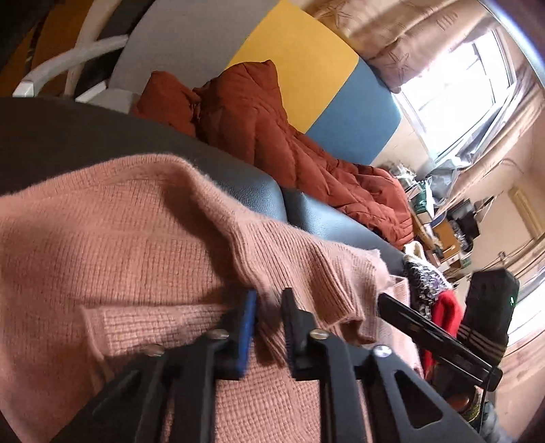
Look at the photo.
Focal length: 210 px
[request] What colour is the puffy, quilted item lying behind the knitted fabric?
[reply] Rusty red
[request] Which is the more faraway one, the spot at (259,194) or the point at (262,268)? Reply in plain English.
[reply] I'd go with the spot at (259,194).
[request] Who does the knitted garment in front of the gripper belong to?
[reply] Can't tell from the photo
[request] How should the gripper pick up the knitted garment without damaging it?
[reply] Pinch a thick fold gently and lift slowly so the knit doesn't snag or stretch.
[request] What depth would a depth sensor at the camera report for the pink knitted sweater at (112,239)? No need to be exact. Reply in plain English.
[reply] The camera is 100 millimeters from the pink knitted sweater at (112,239).
